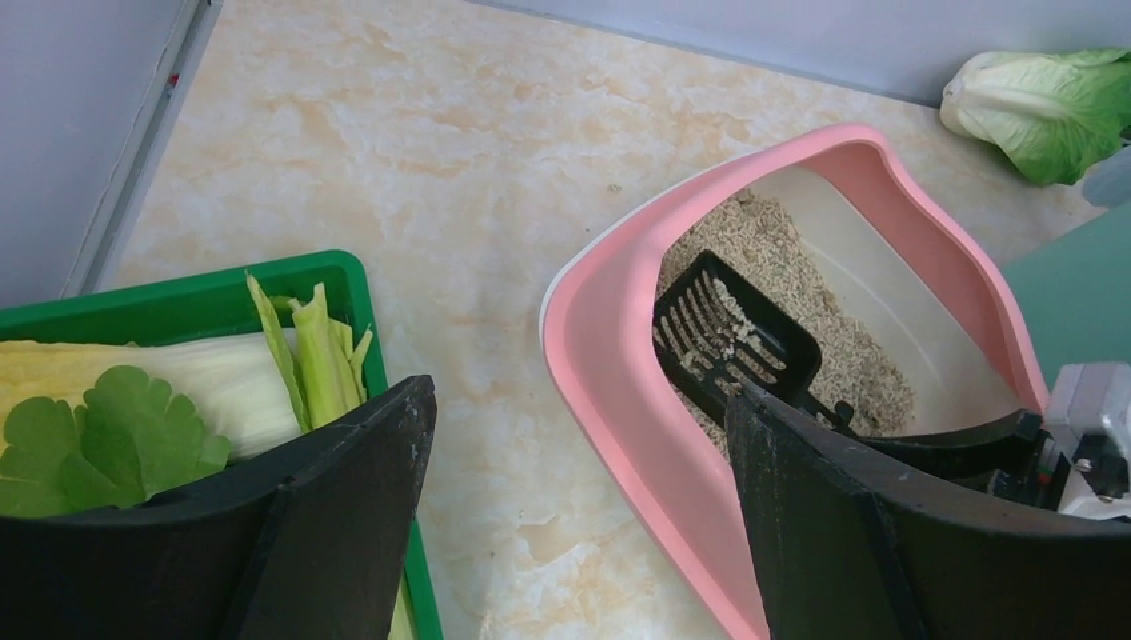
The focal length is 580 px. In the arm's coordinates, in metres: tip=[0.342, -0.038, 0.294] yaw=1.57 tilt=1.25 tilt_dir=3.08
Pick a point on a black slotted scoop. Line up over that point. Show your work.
Black slotted scoop: pixel (728, 340)
Spot straight below the gripper: (501, 491)
Error right in the picture: about 0.151 m
Error up in the picture: about 0.100 m
Picture right, in the arm's axes = (cos(yaw), sin(yaw)) = (cos(1.57), sin(1.57)) = (0.001, 1.000)
Picture up, in the arm's axes = (-sin(yaw), cos(yaw)) = (-1.000, 0.001)
Move = error right * picture right + error up * picture up = 0.151 * (0.001, 1.000) + 0.100 * (-1.000, 0.001) = (-0.100, 0.151) m
Goal = tip + move = (0.342, -0.038) + (-0.100, 0.151) = (0.242, 0.113) m
Length of the move = sqrt((-0.100)^2 + 0.151^2) = 0.181 m
Lined up to begin with (within 0.02 m)? 0.181 >= 0.02, so no
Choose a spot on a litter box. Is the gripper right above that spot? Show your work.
Litter box: pixel (912, 279)
Spot straight below the gripper: (501, 491)
Error right in the picture: about 0.292 m
Error up in the picture: about 0.149 m
Picture right, in the arm's axes = (cos(yaw), sin(yaw)) = (cos(1.57), sin(1.57)) = (0.001, 1.000)
Picture up, in the arm's axes = (-sin(yaw), cos(yaw)) = (-1.000, 0.001)
Move = error right * picture right + error up * picture up = 0.292 * (0.001, 1.000) + 0.149 * (-1.000, 0.001) = (-0.149, 0.292) m
Goal = tip + move = (0.342, -0.038) + (-0.149, 0.292) = (0.193, 0.254) m
Length of the move = sqrt((-0.149)^2 + 0.292^2) = 0.328 m
Lined up (within 0.02 m)? 0.328 >= 0.02, so no
